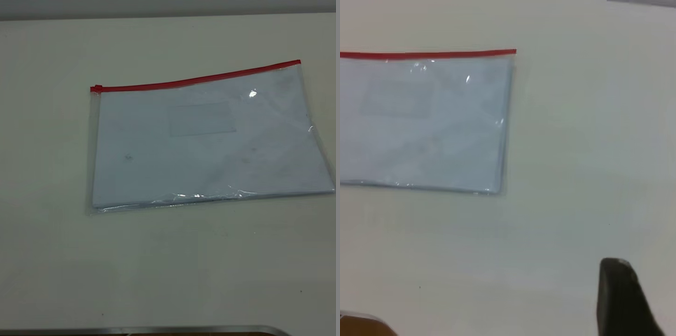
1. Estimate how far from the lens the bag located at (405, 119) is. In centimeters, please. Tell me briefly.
It's 58 centimetres away.
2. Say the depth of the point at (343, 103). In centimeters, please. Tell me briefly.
Depth: 60 centimetres.
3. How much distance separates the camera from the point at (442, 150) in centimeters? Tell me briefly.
56 centimetres or so.
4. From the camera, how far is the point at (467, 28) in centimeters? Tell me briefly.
The camera is 68 centimetres from the point at (467, 28).
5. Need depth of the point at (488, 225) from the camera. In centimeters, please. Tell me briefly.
Roughly 50 centimetres.
